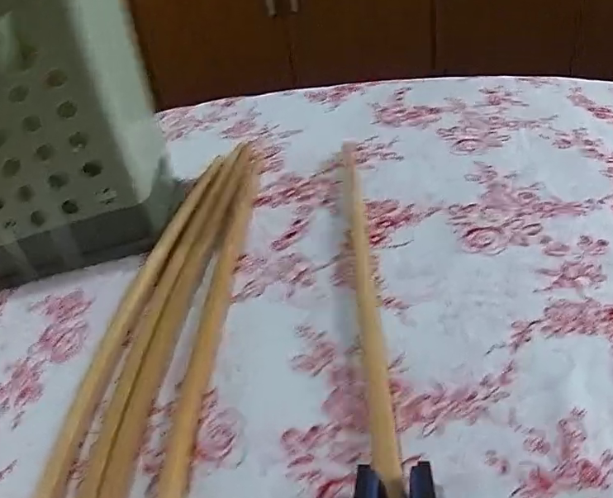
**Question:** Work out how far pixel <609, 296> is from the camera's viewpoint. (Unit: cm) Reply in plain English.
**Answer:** Pixel <609, 296> sits 15.7 centimeters from the camera.

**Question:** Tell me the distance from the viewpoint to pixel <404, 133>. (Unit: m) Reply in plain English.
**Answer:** The z-distance from the camera to pixel <404, 133> is 0.268 meters.

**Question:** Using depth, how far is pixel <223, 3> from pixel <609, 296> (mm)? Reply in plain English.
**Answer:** Pixel <609, 296> lies at a distance from pixel <223, 3> of about 1271 millimeters.

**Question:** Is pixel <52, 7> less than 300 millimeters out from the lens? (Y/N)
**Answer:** Y

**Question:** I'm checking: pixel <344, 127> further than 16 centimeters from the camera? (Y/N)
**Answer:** Y

